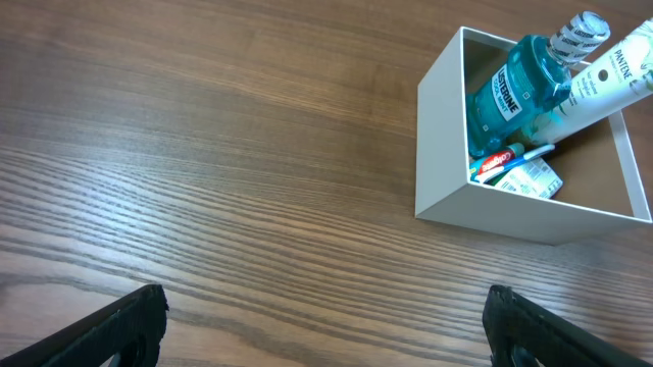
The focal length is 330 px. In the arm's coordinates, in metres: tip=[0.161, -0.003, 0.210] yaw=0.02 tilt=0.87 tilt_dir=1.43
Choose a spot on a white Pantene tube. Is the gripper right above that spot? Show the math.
White Pantene tube: pixel (613, 83)
Spot straight below the gripper: (276, 315)
Offset right in the picture ≈ 0.293 m
Offset up in the picture ≈ 0.206 m
Picture right, in the arm's axes = (cos(yaw), sin(yaw)) = (cos(0.02), sin(0.02)) = (1.000, 0.020)
Picture up, in the arm's axes = (-sin(yaw), cos(yaw)) = (-0.020, 1.000)
Move = offset right · picture right + offset up · picture up = 0.293 · (1.000, 0.020) + 0.206 · (-0.020, 1.000) = (0.289, 0.212) m
Target = tip + move = (0.161, -0.003) + (0.289, 0.212) = (0.450, 0.209) m
Length of the move = √(0.289² + 0.212²) = 0.358 m
Lined up (within 0.02 m)? 0.358 ≥ 0.02, so no
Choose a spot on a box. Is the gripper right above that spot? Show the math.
Box: pixel (476, 212)
Spot straight below the gripper: (276, 315)
Offset right in the picture ≈ 0.186 m
Offset up in the picture ≈ 0.096 m
Picture right, in the arm's axes = (cos(yaw), sin(yaw)) = (cos(0.02), sin(0.02)) = (1.000, 0.020)
Picture up, in the arm's axes = (-sin(yaw), cos(yaw)) = (-0.020, 1.000)
Move = offset right · picture right + offset up · picture up = 0.186 · (1.000, 0.020) + 0.096 · (-0.020, 1.000) = (0.184, 0.100) m
Target = tip + move = (0.161, -0.003) + (0.184, 0.100) = (0.345, 0.097) m
Length of the move = √(0.184² + 0.100²) = 0.209 m
Lined up (within 0.02 m)? 0.209 ≥ 0.02, so no
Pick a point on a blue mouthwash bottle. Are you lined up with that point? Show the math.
Blue mouthwash bottle: pixel (526, 88)
Spot straight below the gripper: (276, 315)
Offset right in the picture ≈ 0.212 m
Offset up in the picture ≈ 0.200 m
Picture right, in the arm's axes = (cos(yaw), sin(yaw)) = (cos(0.02), sin(0.02)) = (1.000, 0.020)
Picture up, in the arm's axes = (-sin(yaw), cos(yaw)) = (-0.020, 1.000)
Move = offset right · picture right + offset up · picture up = 0.212 · (1.000, 0.020) + 0.200 · (-0.020, 1.000) = (0.208, 0.204) m
Target = tip + move = (0.161, -0.003) + (0.208, 0.204) = (0.369, 0.201) m
Length of the move = √(0.208² + 0.204²) = 0.291 m
Lined up (within 0.02 m)? 0.291 ≥ 0.02, so no
